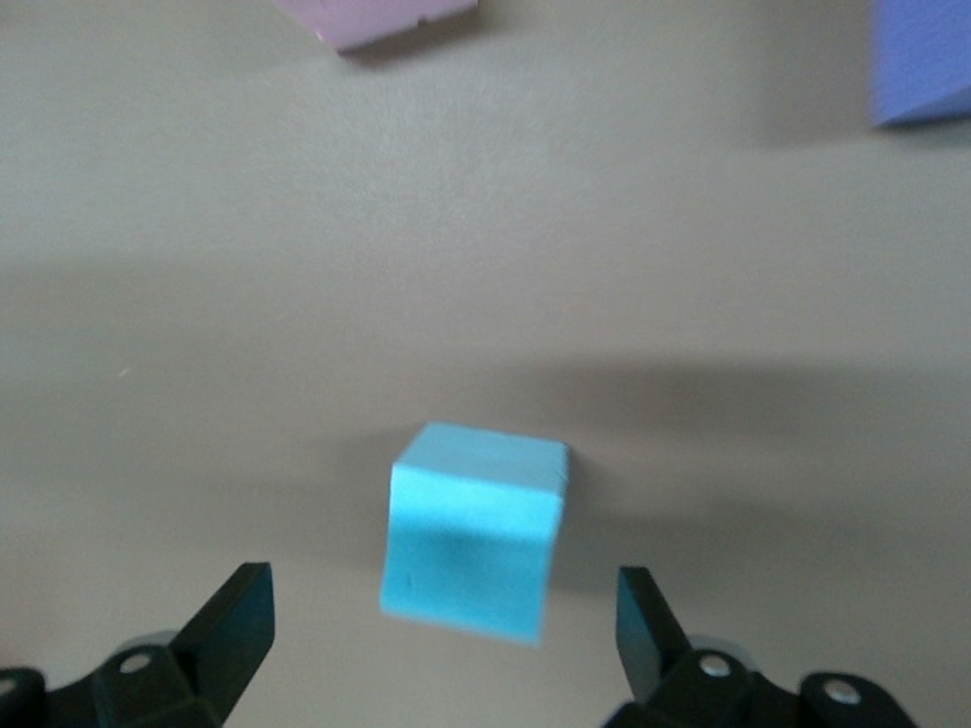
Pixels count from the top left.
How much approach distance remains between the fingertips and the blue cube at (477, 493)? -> ~4.5 cm.
